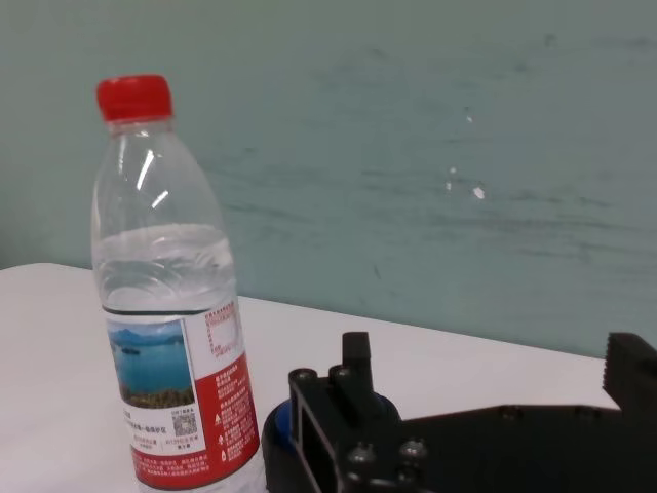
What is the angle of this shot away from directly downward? 76°
